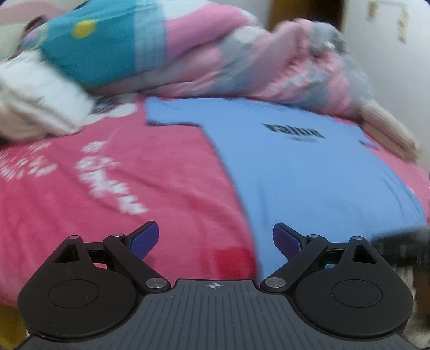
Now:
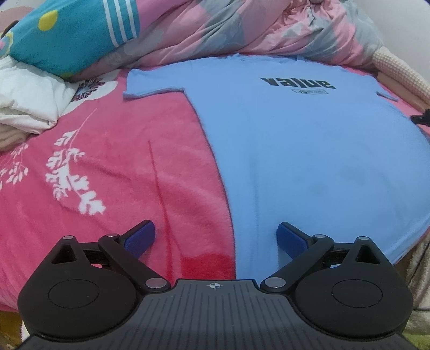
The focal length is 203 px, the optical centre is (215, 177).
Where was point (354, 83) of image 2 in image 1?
[341, 133]
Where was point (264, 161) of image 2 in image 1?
[269, 190]
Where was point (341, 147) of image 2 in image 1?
[325, 185]
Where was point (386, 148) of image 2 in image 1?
[362, 187]
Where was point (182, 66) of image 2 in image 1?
[195, 102]
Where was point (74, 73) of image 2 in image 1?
[96, 85]
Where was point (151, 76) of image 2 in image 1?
[169, 107]
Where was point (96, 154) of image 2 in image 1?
[130, 166]
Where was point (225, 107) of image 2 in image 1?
[237, 145]
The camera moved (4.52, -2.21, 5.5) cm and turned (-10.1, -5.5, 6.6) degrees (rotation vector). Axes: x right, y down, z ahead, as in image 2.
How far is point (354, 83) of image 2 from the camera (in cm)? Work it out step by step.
Match in image 1: (341, 133)
Lens distortion: too large to triangulate
Depth by eye ≈ 39.6 cm
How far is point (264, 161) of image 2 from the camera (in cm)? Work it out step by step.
Match in image 1: (269, 190)
Lens distortion: small
With the camera's turn undone = (269, 190) rotated by (10.1, 5.5, -6.6) degrees = (290, 146)
Shift in x = 290 - 264 = 26 px
Pixels from centre = 290 - 215 = 75 px
Depth = (focal length × move right - pixels from centre × move ahead) / shift = (203 × 4.52 - 75 × 5.5) / 26 = (917.56 - 412.5) / 26 = 505.06 / 26 = 19.4 cm
